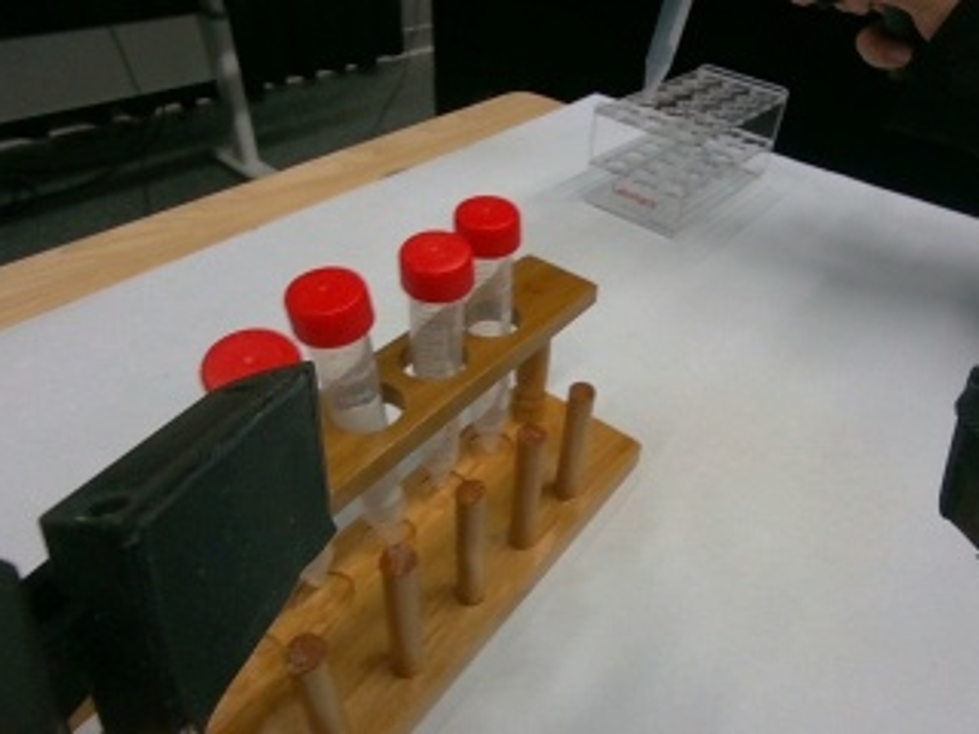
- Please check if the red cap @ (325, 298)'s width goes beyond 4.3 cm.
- No.
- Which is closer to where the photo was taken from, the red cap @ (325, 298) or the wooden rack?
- That would be the red cap.
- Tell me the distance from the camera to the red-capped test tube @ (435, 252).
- I'd say 18.4 cm.
